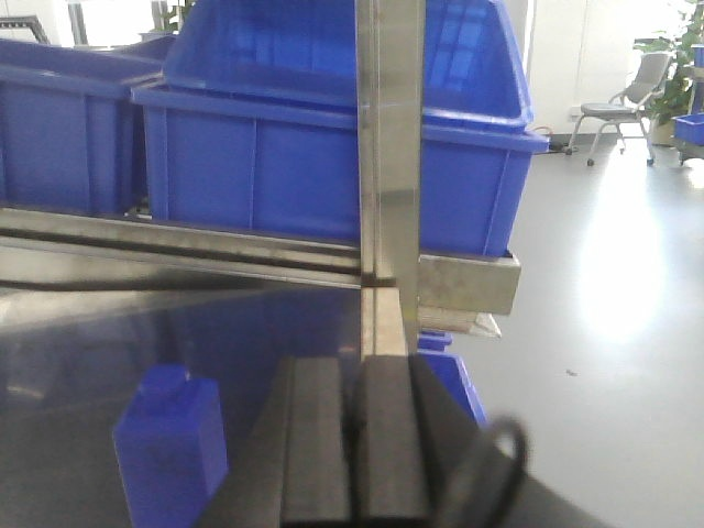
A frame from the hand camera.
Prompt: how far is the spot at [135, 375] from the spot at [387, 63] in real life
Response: About 35.3cm

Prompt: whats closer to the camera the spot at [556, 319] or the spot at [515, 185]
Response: The spot at [515, 185]

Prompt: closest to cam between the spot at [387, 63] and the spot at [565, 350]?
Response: The spot at [387, 63]

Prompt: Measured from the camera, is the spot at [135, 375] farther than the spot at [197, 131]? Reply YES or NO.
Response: NO

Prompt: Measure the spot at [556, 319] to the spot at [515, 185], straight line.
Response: About 137.9cm

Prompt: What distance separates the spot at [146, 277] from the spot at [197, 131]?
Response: About 17.2cm

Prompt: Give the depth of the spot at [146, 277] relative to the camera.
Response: About 60.9cm

